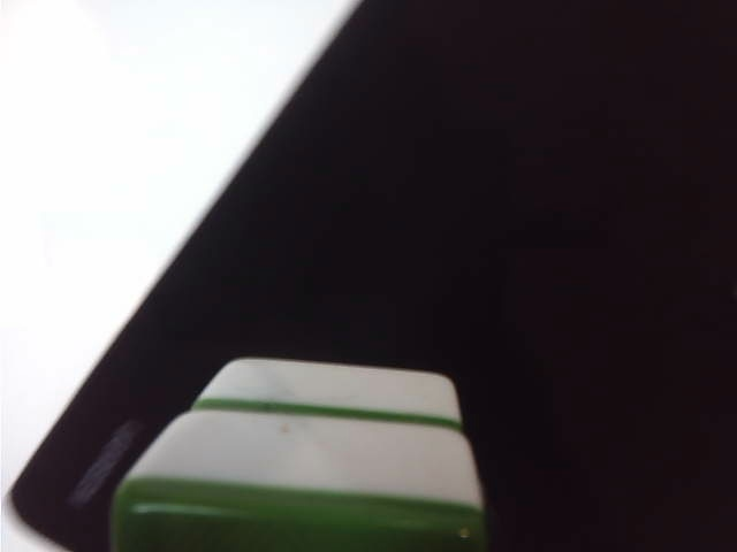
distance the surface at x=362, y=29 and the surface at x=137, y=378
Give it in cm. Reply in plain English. Straight-line distance, the surface at x=362, y=29 to the surface at x=137, y=378: 13.6 cm.
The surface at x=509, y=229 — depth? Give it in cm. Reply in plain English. Judging by eye, the surface at x=509, y=229 is 17.3 cm from the camera.
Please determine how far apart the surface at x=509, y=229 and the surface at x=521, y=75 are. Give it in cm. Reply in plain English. The straight-line distance between the surface at x=509, y=229 and the surface at x=521, y=75 is 4.8 cm.
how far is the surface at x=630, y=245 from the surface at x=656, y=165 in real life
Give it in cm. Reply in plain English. The vector from the surface at x=656, y=165 to the surface at x=630, y=245 has a length of 2.7 cm.
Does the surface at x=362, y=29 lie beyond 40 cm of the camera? no
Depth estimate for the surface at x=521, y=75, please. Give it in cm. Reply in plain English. From the viewpoint of this photo, the surface at x=521, y=75 is 16.3 cm away.
